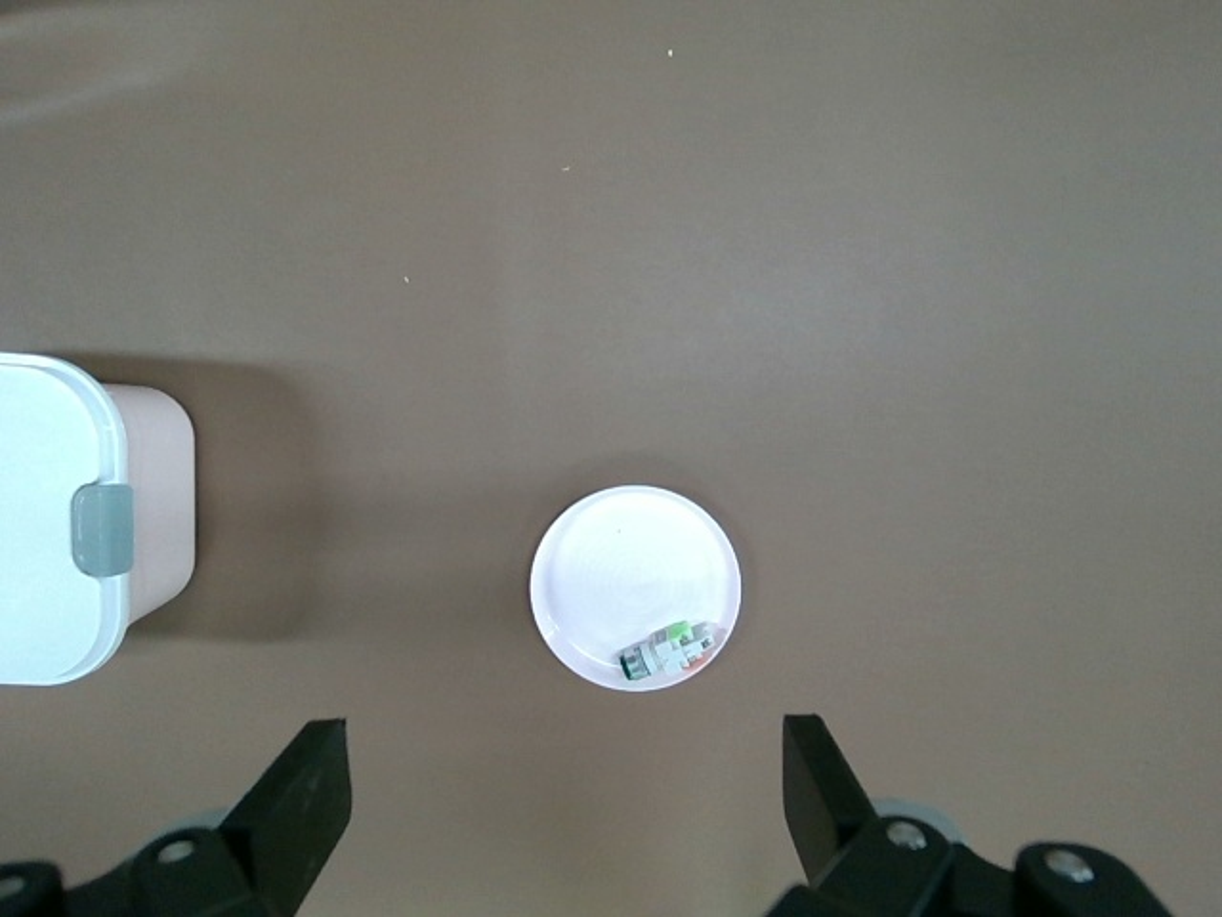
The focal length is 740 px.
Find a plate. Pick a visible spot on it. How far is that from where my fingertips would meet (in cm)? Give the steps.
Where the fingertips would meet: pixel (566, 730), depth ≈ 16.4 cm
Plate: pixel (634, 562), depth ≈ 65.9 cm
Forward = object depth - fingertip depth = 65.9 - 16.4 = 49.5 cm
Right of the fingertips ≈ 2.8 cm
Down from the fingertips ≈ 3.0 cm
Total distance = sqrt(forward^2 + right^2 + down^2) = sqrt(49.5^2 + 2.8^2 + 3.0^2) = 49.7 cm
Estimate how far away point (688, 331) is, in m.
0.641
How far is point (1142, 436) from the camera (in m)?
0.637
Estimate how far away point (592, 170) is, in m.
0.630
